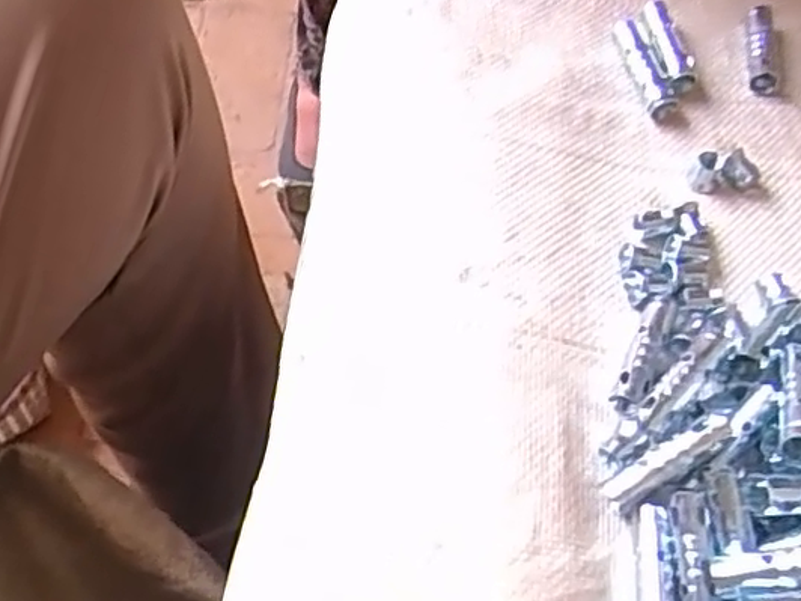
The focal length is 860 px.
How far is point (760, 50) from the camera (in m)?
0.340
